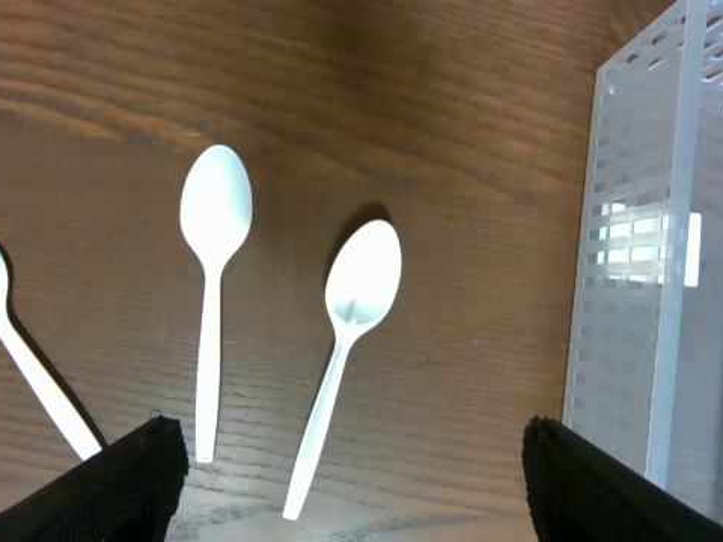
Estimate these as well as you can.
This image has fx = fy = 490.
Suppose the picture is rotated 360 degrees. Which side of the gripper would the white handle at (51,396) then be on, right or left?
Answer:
left
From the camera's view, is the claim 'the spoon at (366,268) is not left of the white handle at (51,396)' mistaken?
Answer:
no
